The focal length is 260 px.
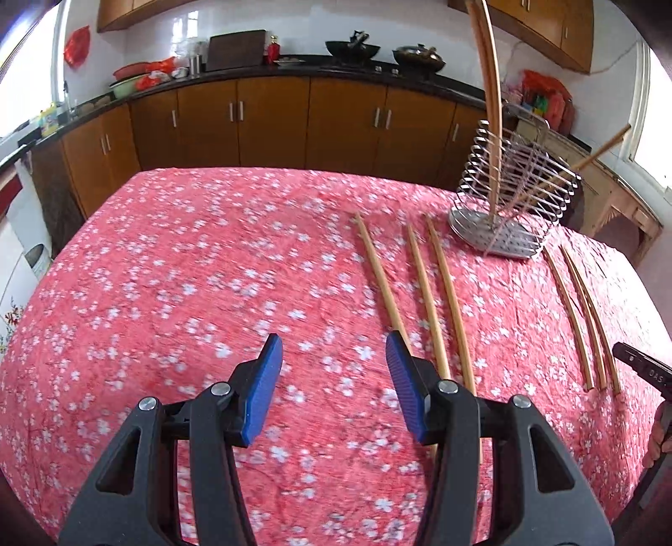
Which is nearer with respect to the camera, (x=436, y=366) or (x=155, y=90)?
(x=436, y=366)

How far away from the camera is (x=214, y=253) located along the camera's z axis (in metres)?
0.213

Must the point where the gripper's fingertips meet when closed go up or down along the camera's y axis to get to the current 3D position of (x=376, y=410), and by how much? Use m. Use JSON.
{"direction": "down", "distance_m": 0.047}

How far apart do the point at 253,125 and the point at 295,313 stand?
1.308m

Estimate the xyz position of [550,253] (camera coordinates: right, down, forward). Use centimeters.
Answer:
(32.2, -3.0, 28.8)

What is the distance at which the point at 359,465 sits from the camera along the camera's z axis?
4.42 inches

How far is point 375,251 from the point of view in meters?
0.229

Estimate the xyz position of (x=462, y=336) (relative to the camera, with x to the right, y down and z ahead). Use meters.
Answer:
(0.094, 0.047, 0.173)

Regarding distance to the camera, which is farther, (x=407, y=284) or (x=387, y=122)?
(x=387, y=122)

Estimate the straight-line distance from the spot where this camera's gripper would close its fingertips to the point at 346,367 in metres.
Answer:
0.036

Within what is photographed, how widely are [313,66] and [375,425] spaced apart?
1.563 metres

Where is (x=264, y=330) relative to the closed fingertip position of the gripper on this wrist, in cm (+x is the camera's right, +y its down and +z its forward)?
(-4.8, 0.4, 3.7)

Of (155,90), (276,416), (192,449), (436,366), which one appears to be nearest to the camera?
(192,449)

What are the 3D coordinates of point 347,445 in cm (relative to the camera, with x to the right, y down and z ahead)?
(0.7, 9.5, 12.1)

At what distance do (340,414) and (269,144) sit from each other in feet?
4.531

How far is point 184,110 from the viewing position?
1030mm

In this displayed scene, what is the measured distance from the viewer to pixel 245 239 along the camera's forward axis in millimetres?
231

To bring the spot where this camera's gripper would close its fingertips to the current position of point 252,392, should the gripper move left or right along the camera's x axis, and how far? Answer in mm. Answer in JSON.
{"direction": "left", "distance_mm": 26}

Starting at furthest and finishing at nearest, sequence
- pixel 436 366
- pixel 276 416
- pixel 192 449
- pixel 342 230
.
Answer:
1. pixel 342 230
2. pixel 436 366
3. pixel 276 416
4. pixel 192 449

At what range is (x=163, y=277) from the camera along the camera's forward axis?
186mm

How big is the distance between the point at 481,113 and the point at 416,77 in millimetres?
424

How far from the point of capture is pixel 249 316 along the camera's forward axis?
174 mm

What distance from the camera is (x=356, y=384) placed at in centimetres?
14.8

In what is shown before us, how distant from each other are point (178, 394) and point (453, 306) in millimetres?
210

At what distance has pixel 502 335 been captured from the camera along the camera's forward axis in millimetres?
181

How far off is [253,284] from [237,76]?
4.279 ft

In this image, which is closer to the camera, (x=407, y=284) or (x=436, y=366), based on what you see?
(x=436, y=366)
